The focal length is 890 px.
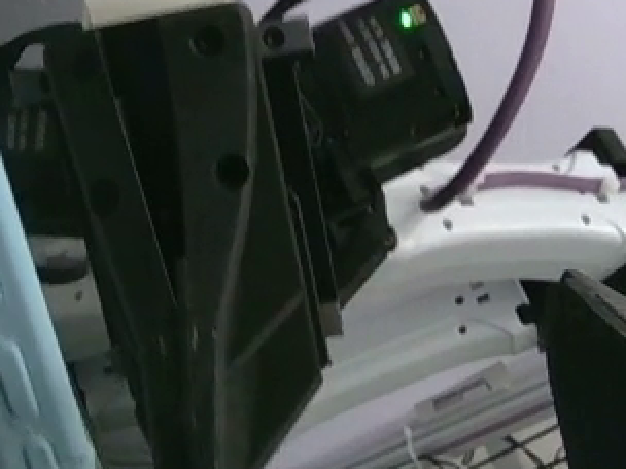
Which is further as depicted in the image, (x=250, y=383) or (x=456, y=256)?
(x=456, y=256)

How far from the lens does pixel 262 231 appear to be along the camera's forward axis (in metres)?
0.215

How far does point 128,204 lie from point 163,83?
0.033m

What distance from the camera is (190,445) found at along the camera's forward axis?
0.171 meters

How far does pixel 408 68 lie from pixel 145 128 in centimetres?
11.6

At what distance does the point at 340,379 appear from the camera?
0.547m

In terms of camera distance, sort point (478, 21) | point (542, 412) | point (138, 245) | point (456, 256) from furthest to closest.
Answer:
point (542, 412)
point (478, 21)
point (456, 256)
point (138, 245)

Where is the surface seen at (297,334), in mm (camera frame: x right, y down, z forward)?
(-4, 25, 226)

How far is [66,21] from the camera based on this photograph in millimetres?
222

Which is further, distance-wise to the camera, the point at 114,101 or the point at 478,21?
the point at 478,21

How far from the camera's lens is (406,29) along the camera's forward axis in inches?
11.74

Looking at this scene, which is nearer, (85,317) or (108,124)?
(108,124)

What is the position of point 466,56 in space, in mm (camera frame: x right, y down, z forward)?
(142, -166, 816)

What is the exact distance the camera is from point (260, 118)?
0.212 meters

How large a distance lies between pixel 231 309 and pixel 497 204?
10.41 inches

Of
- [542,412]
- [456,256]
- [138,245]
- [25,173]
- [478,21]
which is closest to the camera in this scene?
[138,245]

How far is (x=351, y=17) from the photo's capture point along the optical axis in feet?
0.997

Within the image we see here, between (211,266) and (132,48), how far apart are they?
0.201 feet

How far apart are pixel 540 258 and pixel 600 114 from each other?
457 mm

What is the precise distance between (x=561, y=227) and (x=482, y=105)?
0.407 metres

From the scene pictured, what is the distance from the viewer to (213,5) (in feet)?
0.690

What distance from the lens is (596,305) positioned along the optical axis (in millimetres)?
125

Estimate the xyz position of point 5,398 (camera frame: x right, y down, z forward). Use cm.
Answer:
(-3.7, 2.0, 10.9)
